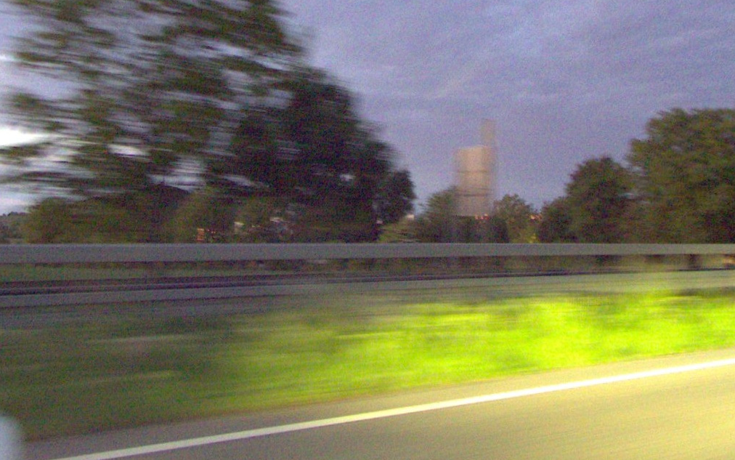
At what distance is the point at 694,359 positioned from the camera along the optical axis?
27.3 feet

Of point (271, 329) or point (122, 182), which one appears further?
point (122, 182)

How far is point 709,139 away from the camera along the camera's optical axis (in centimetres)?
4966

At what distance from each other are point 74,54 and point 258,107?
597cm

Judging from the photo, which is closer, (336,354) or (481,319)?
(336,354)

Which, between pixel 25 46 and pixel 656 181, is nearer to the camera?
pixel 25 46

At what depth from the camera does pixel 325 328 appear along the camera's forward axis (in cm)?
815

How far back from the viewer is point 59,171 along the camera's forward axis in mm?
19578

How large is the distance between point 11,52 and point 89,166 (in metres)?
3.65

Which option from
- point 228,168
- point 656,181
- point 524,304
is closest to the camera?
point 524,304

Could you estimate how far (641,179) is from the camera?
52.3 m

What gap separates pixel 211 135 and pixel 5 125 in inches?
241

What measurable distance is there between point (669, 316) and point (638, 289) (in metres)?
2.24

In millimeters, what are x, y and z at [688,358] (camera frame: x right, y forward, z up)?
(3516, 8311, -1369)

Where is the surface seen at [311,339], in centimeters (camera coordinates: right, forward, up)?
(-60, 751, -110)

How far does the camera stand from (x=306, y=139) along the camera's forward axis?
73.9ft

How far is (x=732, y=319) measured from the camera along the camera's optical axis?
10467mm

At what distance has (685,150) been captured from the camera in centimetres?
4988

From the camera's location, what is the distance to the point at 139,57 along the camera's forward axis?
779 inches

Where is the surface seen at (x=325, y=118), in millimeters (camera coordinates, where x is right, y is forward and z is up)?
(-1397, 22801, 3414)

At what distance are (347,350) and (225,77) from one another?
15618 mm

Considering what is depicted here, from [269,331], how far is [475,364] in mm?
2044

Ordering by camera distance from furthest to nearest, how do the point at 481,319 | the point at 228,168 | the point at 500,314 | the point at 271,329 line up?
1. the point at 228,168
2. the point at 500,314
3. the point at 481,319
4. the point at 271,329
